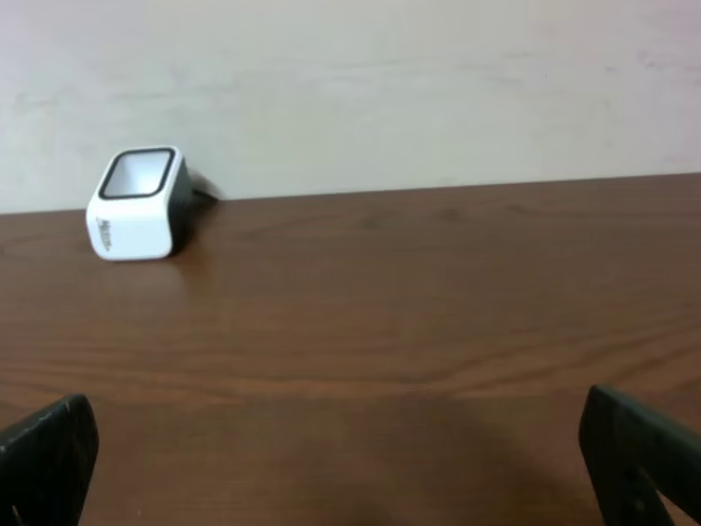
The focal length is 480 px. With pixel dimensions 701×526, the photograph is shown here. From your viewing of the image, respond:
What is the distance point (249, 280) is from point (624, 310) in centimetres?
31.5

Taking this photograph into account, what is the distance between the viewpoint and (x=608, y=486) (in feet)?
0.295

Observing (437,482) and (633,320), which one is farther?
(633,320)

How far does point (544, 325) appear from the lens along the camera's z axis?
36.7cm

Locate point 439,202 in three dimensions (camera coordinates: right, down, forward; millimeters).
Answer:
(103, -71, 563)

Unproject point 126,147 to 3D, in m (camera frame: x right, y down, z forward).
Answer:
(-0.281, -0.145, 0.589)

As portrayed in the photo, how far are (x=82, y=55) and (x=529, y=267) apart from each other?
0.536m

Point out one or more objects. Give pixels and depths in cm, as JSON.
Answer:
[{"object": "scanner", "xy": [137, 203], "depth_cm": 47.3}, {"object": "pale wall", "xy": [455, 70], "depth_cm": 53.8}]

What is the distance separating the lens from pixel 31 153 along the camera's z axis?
0.596 m

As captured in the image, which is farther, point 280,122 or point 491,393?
point 280,122

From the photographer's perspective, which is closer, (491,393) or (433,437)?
(433,437)

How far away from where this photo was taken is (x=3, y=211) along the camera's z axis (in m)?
0.639

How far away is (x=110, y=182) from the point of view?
1.653 feet

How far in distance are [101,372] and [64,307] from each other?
0.118m

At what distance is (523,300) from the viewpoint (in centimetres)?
39.4

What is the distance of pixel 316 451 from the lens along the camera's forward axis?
28.3cm

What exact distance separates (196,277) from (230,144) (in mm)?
202

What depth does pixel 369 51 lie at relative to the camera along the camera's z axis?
529 mm
